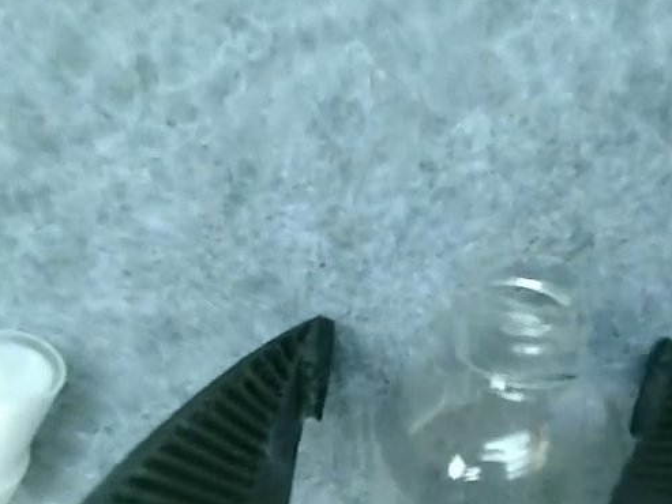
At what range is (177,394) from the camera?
0.128 meters

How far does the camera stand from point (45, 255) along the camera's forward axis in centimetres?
11.7

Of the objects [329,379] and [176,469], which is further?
[329,379]

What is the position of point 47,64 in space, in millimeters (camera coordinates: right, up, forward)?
(-46, 30, 102)

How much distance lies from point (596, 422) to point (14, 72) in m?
0.121

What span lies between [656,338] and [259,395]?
0.240ft

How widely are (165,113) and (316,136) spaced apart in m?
0.025

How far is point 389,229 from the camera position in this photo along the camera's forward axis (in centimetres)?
10.8

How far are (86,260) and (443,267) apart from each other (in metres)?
0.065

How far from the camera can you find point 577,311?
111mm

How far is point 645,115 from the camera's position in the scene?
95 millimetres

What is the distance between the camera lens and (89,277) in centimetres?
11.8

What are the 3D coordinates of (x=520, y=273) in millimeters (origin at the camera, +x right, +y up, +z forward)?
(33, -4, 109)

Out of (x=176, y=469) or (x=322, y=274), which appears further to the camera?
(x=322, y=274)

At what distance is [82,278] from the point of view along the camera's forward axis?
0.118 metres

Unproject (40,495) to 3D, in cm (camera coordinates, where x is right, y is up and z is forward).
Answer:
(-6.5, -5.4, 14.4)

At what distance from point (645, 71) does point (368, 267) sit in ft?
0.184

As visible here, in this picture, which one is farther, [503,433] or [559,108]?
[503,433]

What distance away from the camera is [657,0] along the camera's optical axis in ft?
0.288

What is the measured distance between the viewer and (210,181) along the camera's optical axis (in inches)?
4.24

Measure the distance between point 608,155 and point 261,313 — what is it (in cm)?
6.8
